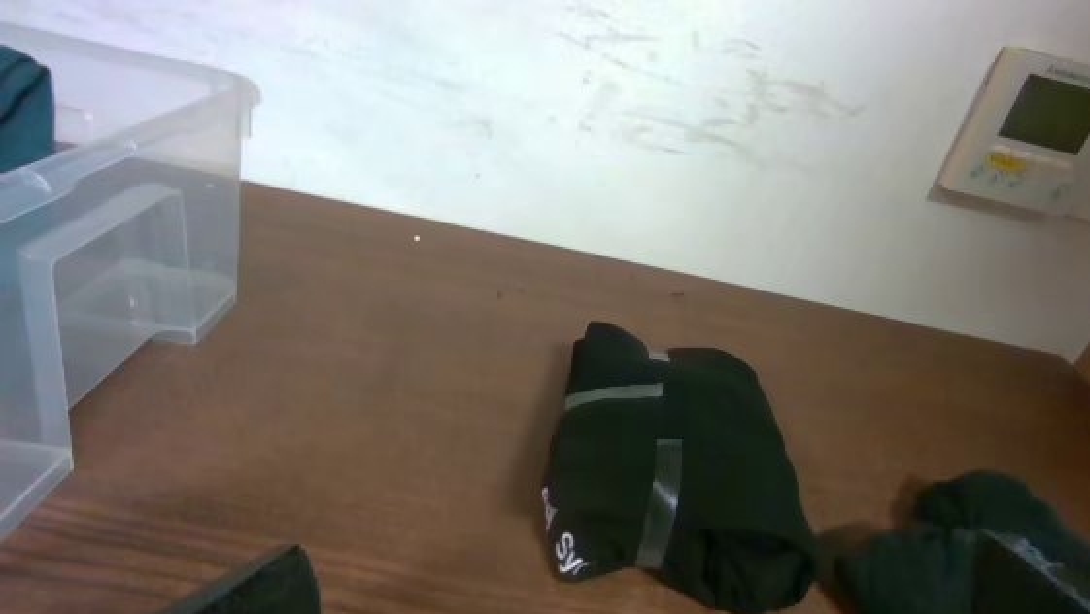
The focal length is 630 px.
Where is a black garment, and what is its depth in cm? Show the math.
Location: (741, 564)
Edge pixels: (552, 445), (798, 493)
Size in the image = sqrt((798 - 552)**2 + (493 - 445)**2) = 251 px
True size ~ 12.4 cm
Depth = focal length * true size / size in the image = 630 * 12.4 / 251 = 31.1 cm
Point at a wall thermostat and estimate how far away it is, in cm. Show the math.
Location: (1034, 156)
Edge pixels: (1025, 207), (1063, 61)
Size in the image = sqrt((1063 - 1025)**2 + (207 - 61)**2) = 151 px
True size ~ 12.7 cm
Depth = focal length * true size / size in the image = 630 * 12.7 / 151 = 53.0 cm
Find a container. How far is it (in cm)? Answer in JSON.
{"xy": [119, 210], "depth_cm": 27.2}
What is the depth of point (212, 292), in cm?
39.0
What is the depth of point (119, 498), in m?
0.272
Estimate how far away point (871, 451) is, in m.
0.443
